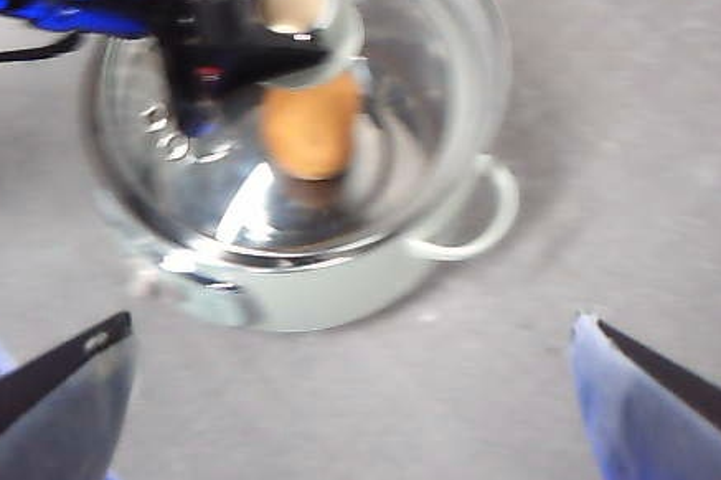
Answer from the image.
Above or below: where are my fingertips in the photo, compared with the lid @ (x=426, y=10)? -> below
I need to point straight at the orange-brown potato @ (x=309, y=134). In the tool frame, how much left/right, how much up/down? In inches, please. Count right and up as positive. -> -1.1, -2.6
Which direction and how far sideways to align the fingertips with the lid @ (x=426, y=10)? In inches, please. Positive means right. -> 1.8
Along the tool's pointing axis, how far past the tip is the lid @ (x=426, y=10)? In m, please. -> 0.357
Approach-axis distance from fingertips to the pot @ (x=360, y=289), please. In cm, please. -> 27.6
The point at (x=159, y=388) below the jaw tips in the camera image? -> yes
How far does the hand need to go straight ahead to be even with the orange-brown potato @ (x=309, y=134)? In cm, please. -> 33.4
